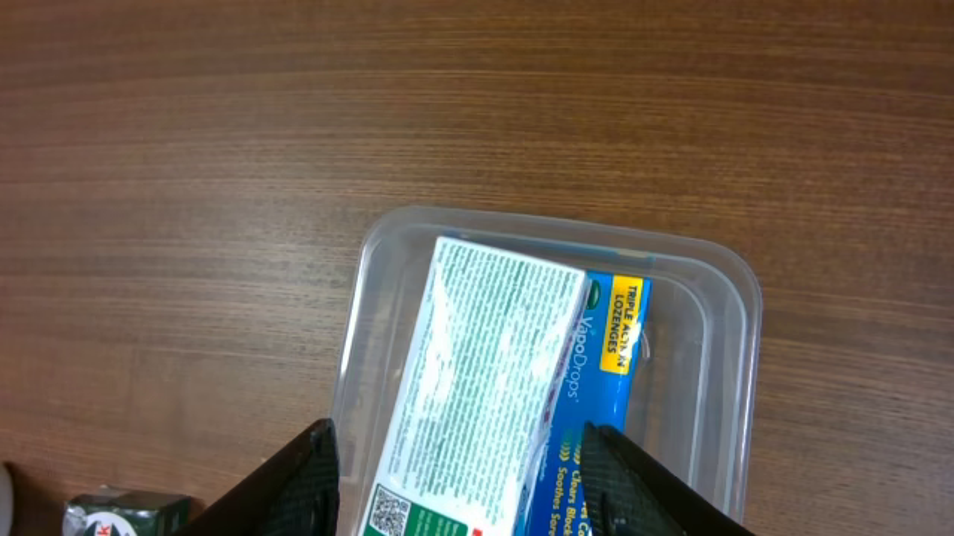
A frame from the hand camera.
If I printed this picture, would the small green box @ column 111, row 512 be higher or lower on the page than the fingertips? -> Lower.
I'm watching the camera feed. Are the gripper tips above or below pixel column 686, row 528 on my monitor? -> Above.
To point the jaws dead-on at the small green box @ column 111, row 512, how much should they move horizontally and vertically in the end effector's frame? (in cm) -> Left 20.0 centimeters, down 16.2 centimeters.
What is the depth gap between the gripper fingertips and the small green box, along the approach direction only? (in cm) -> 11.0 centimeters.
